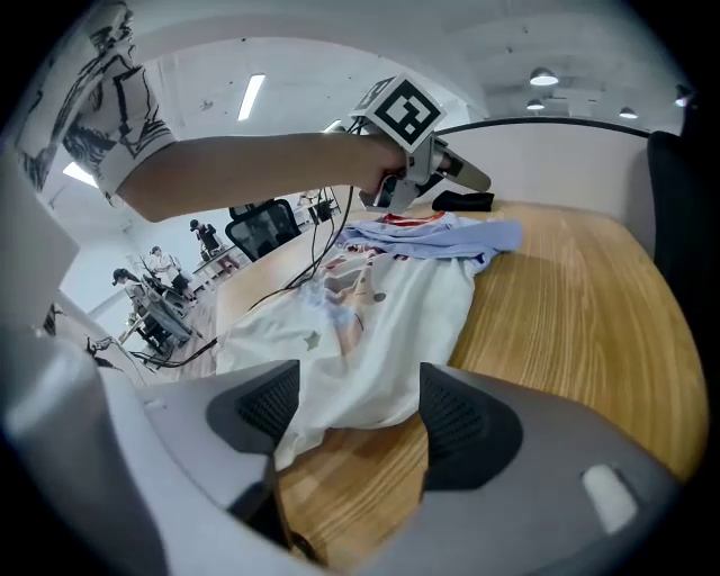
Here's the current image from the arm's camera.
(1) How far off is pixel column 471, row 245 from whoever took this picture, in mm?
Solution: About 230 millimeters.
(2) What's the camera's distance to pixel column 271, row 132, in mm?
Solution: About 3834 millimeters.
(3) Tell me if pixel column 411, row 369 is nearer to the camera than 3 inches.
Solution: No.
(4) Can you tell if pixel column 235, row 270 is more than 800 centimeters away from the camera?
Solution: No.
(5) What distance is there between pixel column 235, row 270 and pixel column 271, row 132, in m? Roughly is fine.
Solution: About 4.31 meters.
